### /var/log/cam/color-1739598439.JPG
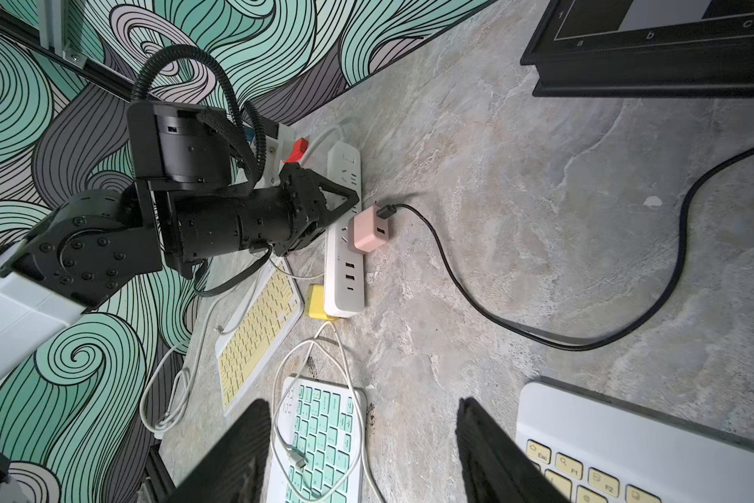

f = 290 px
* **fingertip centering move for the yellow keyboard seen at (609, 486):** right by 149 mm, down by 105 mm
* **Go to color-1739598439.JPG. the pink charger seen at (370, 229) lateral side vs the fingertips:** right
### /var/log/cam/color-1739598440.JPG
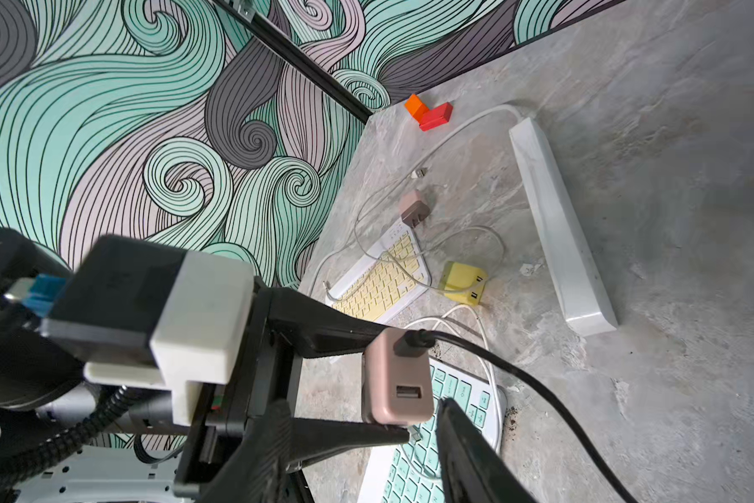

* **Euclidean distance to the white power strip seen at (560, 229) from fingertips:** 245 mm
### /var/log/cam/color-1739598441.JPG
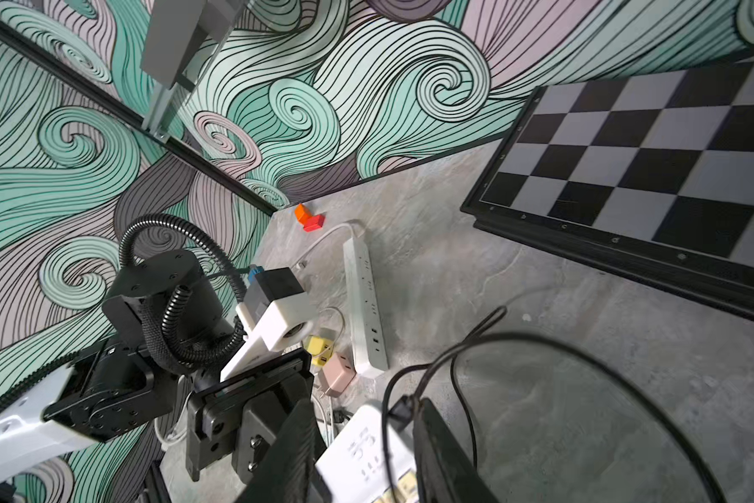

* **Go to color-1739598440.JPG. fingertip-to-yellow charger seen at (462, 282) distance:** 262 mm
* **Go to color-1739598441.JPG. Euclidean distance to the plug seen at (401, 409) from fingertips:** 73 mm
